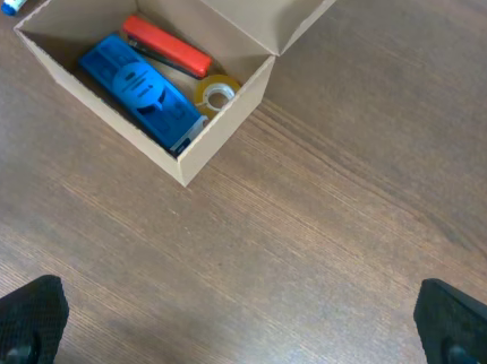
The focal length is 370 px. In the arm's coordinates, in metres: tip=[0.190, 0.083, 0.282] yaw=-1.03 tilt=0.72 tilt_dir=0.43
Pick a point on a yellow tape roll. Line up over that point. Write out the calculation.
Yellow tape roll: at (216, 88)
Where the gripper would land: (214, 272)
Gap right in the picture ≈ -0.005 m
Gap up in the picture ≈ 0.200 m
Picture right, in the arm's axes = (cos(yaw), sin(yaw)) = (cos(-1.03), sin(-1.03)) = (0.515, -0.857)
Picture up, in the arm's axes = (-sin(yaw), cos(yaw)) = (0.857, 0.515)
Move = gap right × picture right + gap up × picture up = -0.005 × (0.515, -0.857) + 0.200 × (0.857, 0.515) = (0.169, 0.107) m
Goal = tip + move = (0.190, 0.083) + (0.169, 0.107) = (0.359, 0.190) m
Length of the move = √(0.169² + 0.107²) = 0.200 m
Lined up before moving (within 0.02 m)? 0.200 ≥ 0.02, so no
